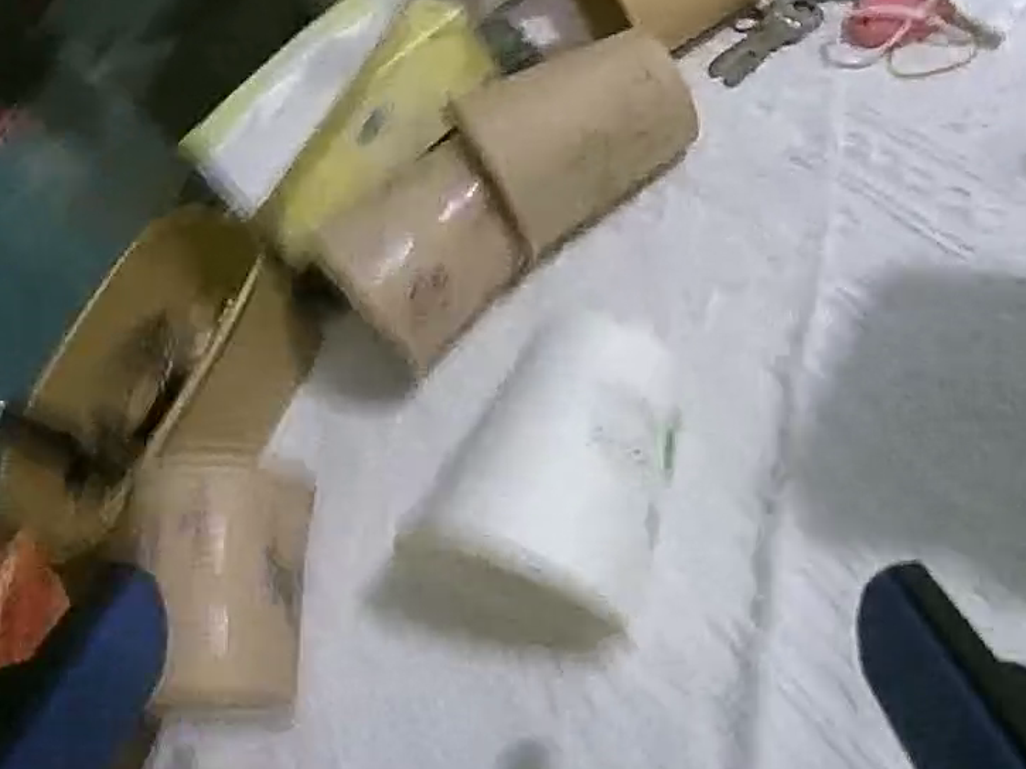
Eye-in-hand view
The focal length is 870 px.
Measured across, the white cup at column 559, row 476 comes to 6.0 cm.
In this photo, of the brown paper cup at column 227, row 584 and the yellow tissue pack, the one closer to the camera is the brown paper cup.
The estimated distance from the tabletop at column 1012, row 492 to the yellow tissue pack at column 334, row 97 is 28.7 cm.
